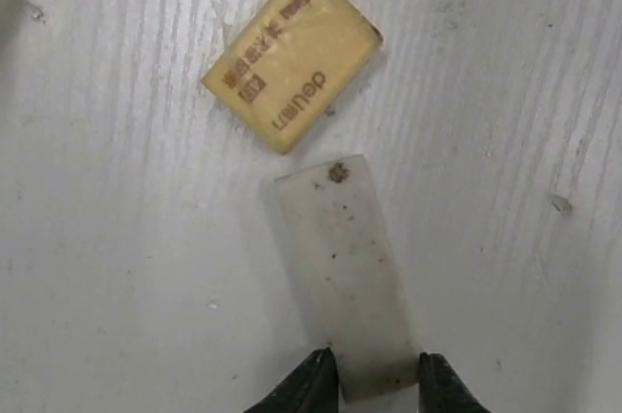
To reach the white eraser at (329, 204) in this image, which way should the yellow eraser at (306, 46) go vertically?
Down.

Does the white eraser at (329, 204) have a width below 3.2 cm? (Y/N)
Y.

